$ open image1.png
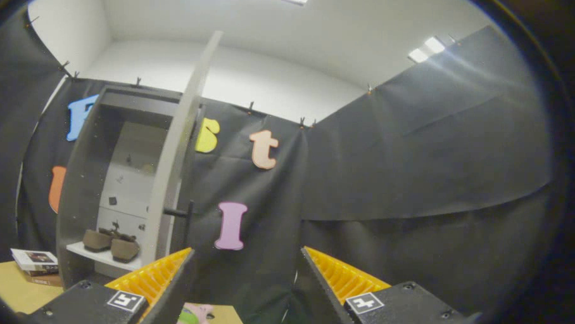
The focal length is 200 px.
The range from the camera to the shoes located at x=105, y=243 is 41.4 centimetres.
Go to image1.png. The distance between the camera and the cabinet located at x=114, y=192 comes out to 59.1 centimetres.
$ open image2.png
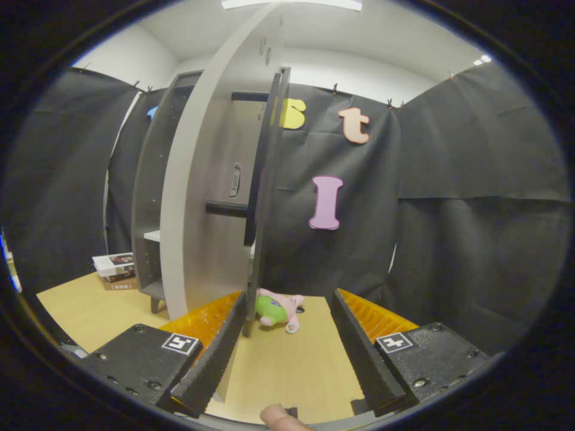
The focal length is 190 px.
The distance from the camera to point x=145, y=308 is 49.3 centimetres.
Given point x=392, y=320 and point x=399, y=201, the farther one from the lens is point x=399, y=201.
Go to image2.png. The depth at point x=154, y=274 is 53.1 centimetres.
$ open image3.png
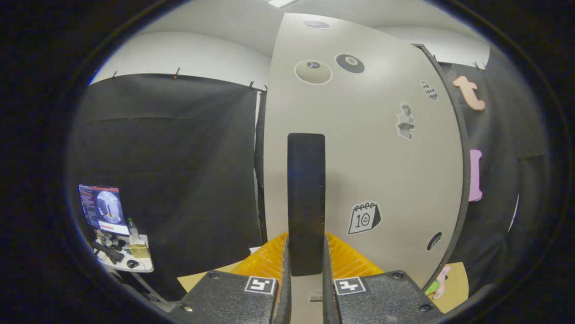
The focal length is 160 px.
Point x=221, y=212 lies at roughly 105.5 centimetres from the camera.
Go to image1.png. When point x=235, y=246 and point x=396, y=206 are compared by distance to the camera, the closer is point x=396, y=206.
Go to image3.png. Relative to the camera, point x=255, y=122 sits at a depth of 135.2 centimetres.
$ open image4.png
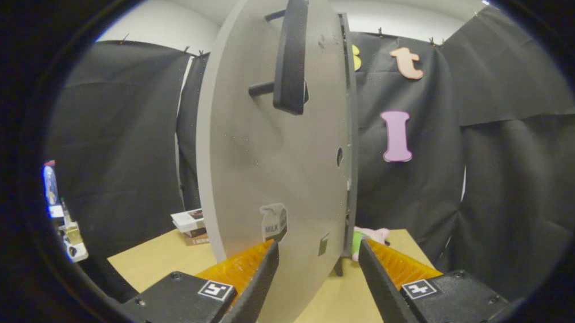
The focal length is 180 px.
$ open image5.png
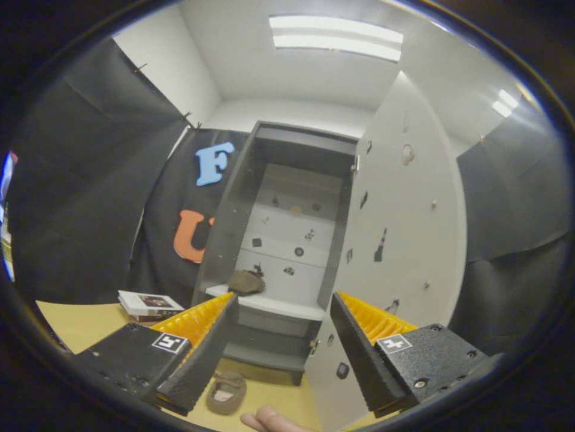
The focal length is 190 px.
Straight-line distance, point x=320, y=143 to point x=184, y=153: 100.8 centimetres.
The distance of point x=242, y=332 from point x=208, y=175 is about 99.7 centimetres.
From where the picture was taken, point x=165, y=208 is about 100.0 centimetres away.
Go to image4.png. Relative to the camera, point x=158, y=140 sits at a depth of 98.5 centimetres.
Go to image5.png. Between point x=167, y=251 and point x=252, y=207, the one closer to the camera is point x=252, y=207.
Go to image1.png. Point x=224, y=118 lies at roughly 116.2 centimetres from the camera.
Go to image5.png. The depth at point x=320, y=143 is 65.3 centimetres.
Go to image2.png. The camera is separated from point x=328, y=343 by 50.0 centimetres.
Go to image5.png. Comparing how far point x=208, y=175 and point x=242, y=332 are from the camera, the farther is point x=208, y=175.
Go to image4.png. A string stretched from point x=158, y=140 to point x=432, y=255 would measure 194.7 centimetres.
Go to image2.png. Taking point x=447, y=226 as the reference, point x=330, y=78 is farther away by 37.5 centimetres.
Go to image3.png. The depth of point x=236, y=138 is 122.1 centimetres.
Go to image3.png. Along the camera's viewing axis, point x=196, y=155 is 100.4 centimetres out.
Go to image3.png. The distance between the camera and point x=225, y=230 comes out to 103.7 centimetres.
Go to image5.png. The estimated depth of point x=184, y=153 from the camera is 115.8 centimetres.
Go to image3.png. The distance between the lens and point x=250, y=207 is 120.8 centimetres.
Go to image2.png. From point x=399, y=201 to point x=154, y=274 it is 118.3 centimetres.
